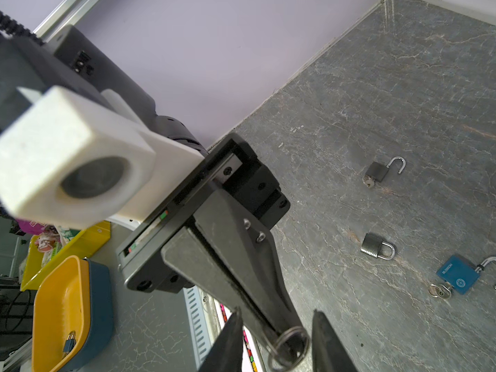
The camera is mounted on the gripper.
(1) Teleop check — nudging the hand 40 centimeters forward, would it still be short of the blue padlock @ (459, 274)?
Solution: no
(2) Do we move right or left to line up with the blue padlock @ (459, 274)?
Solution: right
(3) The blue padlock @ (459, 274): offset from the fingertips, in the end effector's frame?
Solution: right by 25.9 centimeters, down by 15.5 centimeters, forward by 17.8 centimeters
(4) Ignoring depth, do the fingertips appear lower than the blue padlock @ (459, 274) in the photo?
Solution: yes
